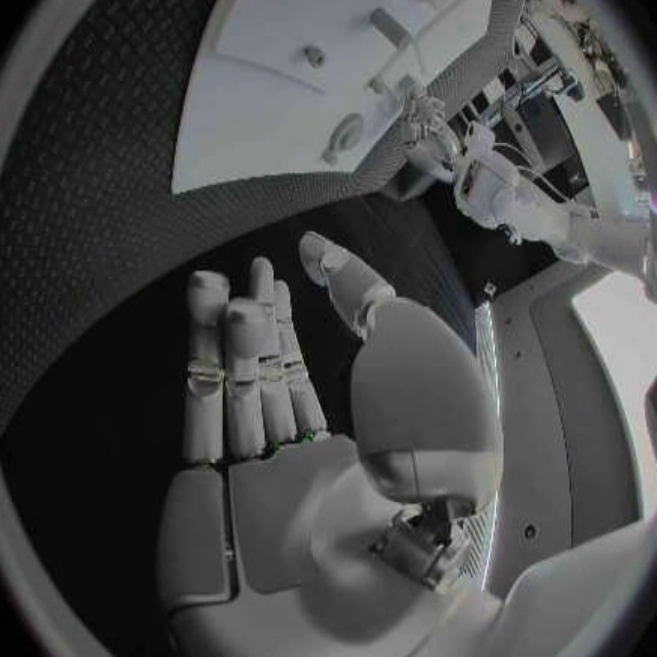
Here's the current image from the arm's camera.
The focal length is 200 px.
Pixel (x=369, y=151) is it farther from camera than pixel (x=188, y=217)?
yes
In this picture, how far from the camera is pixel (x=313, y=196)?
388 millimeters
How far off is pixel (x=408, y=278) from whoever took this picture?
1345 millimeters
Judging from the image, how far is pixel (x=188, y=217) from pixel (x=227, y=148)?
80 millimeters
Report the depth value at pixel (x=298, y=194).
333 millimeters
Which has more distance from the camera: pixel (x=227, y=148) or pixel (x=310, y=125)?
pixel (x=310, y=125)
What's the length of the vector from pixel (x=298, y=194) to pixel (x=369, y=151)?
185 millimeters
